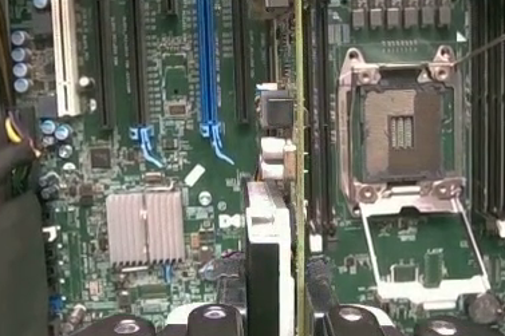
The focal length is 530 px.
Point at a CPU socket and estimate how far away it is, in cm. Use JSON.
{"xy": [398, 109], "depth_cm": 31.9}
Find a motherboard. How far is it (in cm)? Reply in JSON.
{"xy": [154, 82], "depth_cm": 31.4}
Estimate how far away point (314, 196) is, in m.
0.320
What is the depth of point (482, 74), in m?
0.319
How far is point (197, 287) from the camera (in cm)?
32.5
